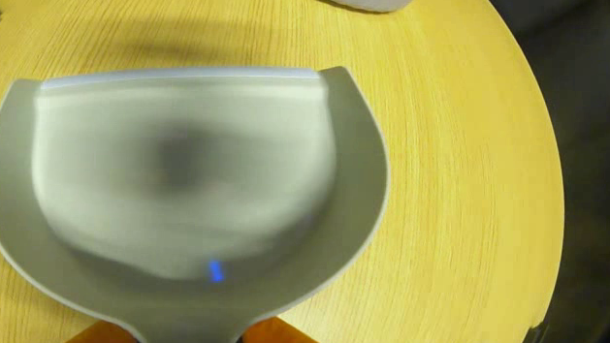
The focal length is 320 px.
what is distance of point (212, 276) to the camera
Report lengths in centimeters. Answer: 14.5 cm
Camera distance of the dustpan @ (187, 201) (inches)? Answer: 6.1 in
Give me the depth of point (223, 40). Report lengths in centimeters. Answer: 19.9 cm
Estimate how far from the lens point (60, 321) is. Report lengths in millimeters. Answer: 115 mm
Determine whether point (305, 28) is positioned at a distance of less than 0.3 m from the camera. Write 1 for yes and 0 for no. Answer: 1
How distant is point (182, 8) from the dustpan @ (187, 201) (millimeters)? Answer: 171 mm
